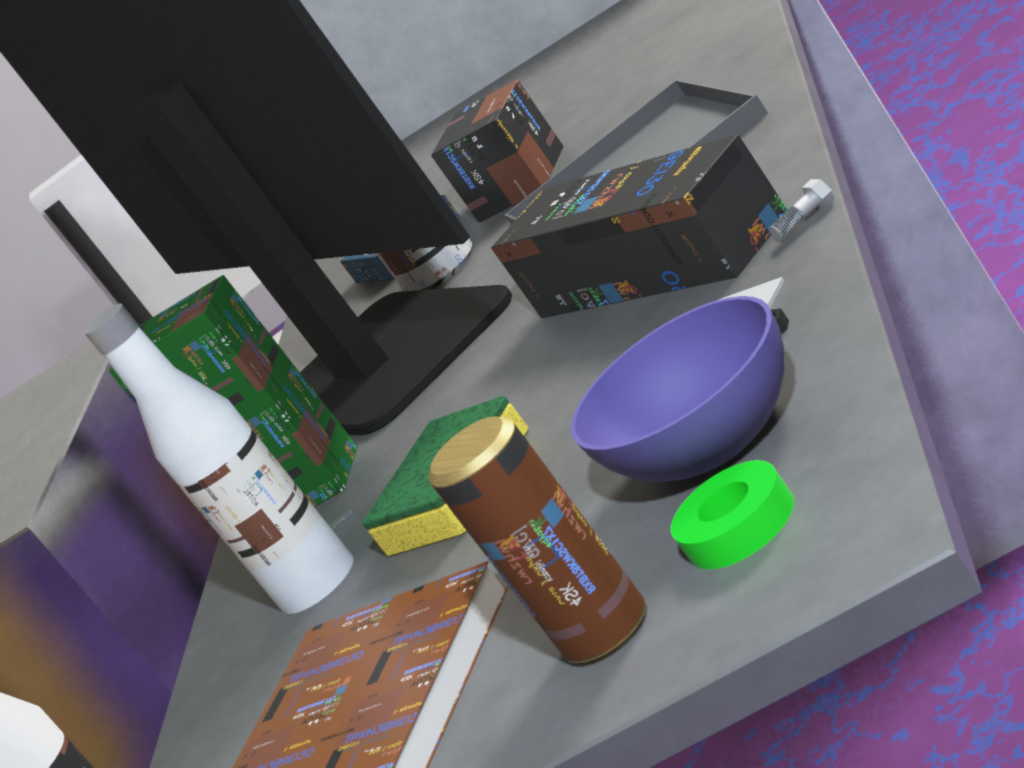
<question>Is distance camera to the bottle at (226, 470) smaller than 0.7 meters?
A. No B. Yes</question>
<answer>A</answer>
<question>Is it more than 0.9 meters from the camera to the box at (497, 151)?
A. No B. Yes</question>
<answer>B</answer>
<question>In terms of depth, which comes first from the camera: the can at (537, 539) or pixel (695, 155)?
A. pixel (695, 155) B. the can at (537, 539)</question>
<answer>B</answer>
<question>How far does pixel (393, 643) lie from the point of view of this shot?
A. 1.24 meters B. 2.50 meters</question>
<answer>A</answer>
